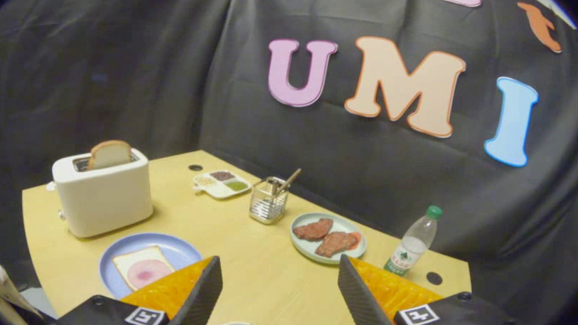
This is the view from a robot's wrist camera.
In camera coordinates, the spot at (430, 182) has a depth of 64 centimeters.
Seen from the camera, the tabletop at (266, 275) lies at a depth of 41 centimeters.
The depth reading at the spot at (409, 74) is 61 centimeters.
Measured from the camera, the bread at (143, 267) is 31 centimeters away.
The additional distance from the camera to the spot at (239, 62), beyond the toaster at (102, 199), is 63 centimeters.
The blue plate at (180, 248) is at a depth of 40 centimeters.
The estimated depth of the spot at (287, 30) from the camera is 81 centimeters.
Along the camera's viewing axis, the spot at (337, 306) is 36 centimeters out.
